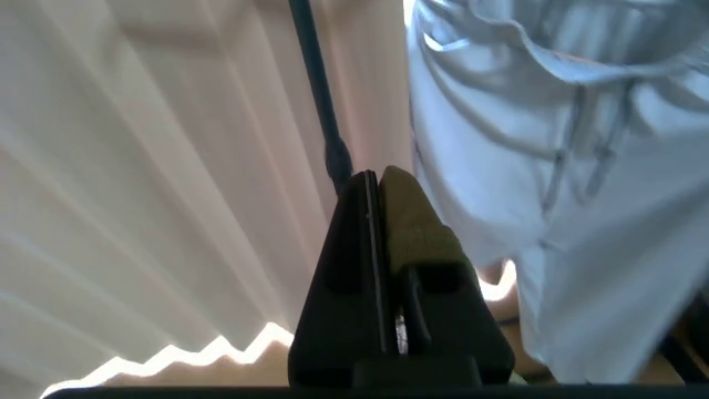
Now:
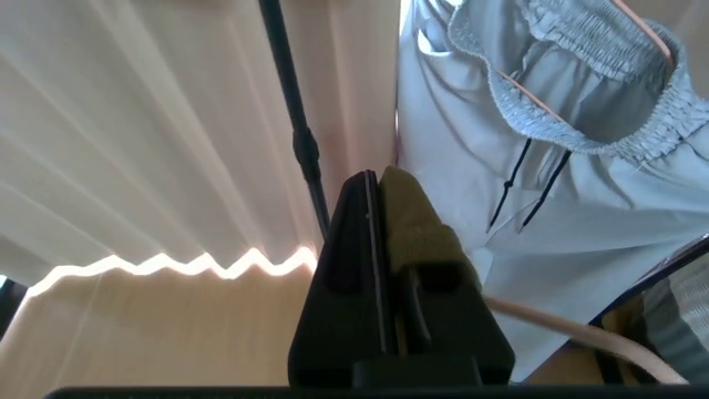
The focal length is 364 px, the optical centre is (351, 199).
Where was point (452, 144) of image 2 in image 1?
[480, 140]
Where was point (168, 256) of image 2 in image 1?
[178, 347]
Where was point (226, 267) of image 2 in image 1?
[243, 349]
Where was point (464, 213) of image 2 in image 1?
[509, 209]
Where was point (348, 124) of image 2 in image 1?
[359, 156]
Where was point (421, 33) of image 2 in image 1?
[427, 37]
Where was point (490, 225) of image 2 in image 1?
[544, 211]
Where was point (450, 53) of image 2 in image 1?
[465, 42]
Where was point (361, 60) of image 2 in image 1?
[368, 81]
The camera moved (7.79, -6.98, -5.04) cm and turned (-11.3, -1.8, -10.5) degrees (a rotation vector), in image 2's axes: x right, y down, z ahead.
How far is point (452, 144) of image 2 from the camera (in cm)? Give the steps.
Match in image 1: (480, 140)
Lens distortion: small
With the camera's turn undone = (480, 140) rotated by (11.3, 1.8, 10.5) degrees = (515, 90)
Disparity in x = 515 - 452 = 63 px
Pixels from centre = 515 - 351 = 164 px
Depth = (focal length × move right - pixels from centre × move ahead) / disparity = (364 × 7.79 - 164 × (-5.04)) / 63 = (2835.56 - (-826.56)) / 63 = 3662.12 / 63 = 58.1 cm
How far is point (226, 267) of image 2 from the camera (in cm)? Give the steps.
Match in image 1: (243, 349)
Lens distortion: small
With the camera's turn undone = (243, 349) rotated by (11.3, 1.8, 10.5) degrees = (243, 250)
Disparity in x = 243 - 226 = 17 px
Pixels from centre = 243 - 351 = -108 px
Depth = (focal length × move right - pixels from centre × move ahead) / disparity = (364 × 7.79 - (-108) × (-5.04)) / 17 = (2835.56 - 544.32) / 17 = 2291.24 / 17 = 134.8 cm
